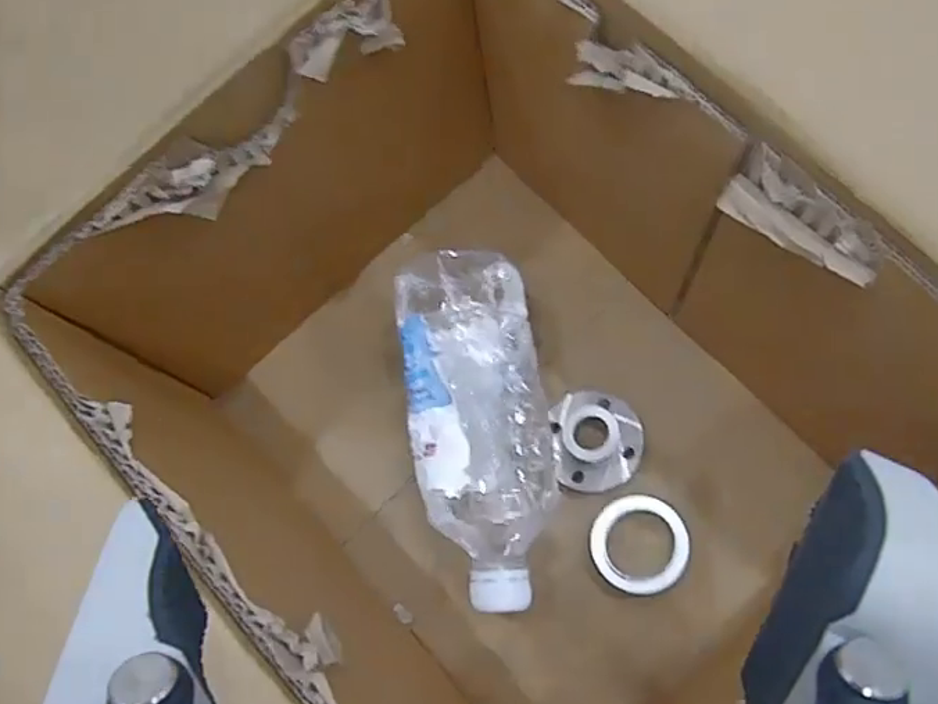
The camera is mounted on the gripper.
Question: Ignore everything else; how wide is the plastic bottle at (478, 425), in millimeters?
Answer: 70 millimeters

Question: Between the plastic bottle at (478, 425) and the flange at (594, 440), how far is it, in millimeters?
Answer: 72 millimeters

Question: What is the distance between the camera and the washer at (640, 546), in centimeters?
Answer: 35.5 centimeters

